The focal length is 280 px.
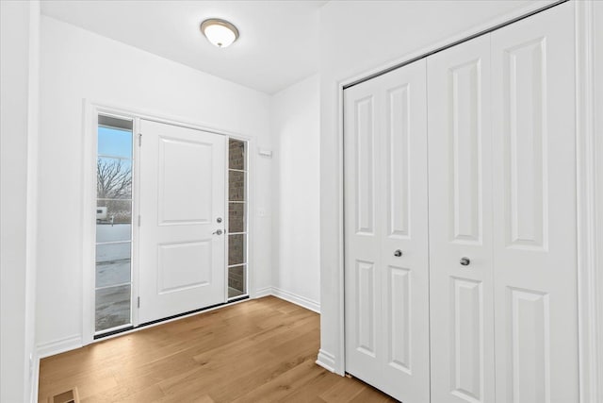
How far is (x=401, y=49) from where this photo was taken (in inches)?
65.8

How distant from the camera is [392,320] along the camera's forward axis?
1.73 metres

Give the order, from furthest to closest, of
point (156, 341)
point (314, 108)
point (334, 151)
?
point (314, 108)
point (156, 341)
point (334, 151)

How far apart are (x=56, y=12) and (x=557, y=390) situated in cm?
392

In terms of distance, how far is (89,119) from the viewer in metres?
2.43

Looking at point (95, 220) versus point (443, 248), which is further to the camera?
point (95, 220)

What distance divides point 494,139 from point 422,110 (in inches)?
15.8

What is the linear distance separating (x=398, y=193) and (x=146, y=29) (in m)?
2.53

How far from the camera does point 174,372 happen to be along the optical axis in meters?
2.00

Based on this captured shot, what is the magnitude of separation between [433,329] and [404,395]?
473 millimetres

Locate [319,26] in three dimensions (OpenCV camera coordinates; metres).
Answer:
(0.14, -1.37, 2.21)

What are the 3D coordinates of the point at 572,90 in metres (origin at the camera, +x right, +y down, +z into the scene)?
(1.10, -0.45, 1.14)

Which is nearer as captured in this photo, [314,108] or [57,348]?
[57,348]

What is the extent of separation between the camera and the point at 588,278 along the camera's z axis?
109 centimetres

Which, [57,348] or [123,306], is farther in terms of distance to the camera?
[123,306]

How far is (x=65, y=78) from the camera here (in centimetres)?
234

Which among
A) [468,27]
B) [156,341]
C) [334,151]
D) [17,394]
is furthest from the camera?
[156,341]

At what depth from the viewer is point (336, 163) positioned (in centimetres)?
201

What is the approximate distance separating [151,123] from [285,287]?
7.90 feet

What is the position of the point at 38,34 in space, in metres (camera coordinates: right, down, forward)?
(-1.72, -1.09, 1.84)

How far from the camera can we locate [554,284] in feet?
3.86

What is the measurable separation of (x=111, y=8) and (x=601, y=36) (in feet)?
9.82

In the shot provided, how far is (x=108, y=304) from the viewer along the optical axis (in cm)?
267
